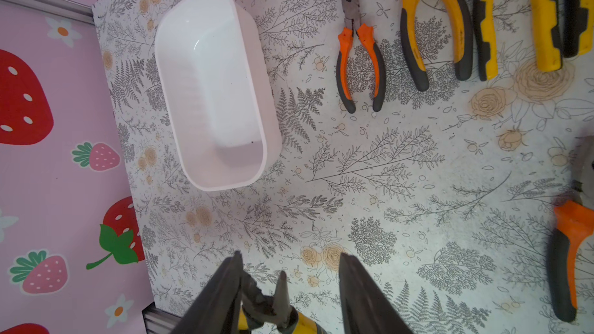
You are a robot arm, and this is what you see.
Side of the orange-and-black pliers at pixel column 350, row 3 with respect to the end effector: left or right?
My answer: right.
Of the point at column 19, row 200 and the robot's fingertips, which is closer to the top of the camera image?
The point at column 19, row 200 is closer to the top edge than the robot's fingertips.
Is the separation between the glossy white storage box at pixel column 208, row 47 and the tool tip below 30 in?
Yes.
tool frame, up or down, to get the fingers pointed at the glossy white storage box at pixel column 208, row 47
It's up.
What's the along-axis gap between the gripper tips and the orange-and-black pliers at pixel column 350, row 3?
The orange-and-black pliers at pixel column 350, row 3: 23.4 cm.
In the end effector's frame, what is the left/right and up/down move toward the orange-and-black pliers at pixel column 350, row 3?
It's 6.9 cm right and 11.2 cm up.
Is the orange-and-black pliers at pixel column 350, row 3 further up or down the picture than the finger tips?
The orange-and-black pliers at pixel column 350, row 3 is further up in the picture.
